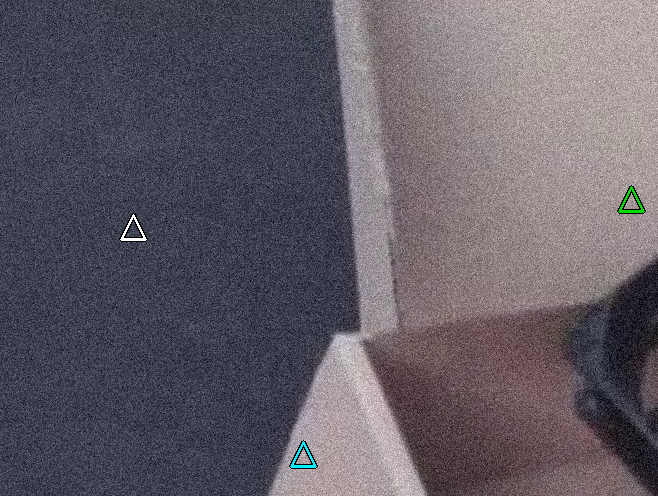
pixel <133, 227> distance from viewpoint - 17.8 inches
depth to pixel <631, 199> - 14.1 inches
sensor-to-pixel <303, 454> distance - 14.2 inches
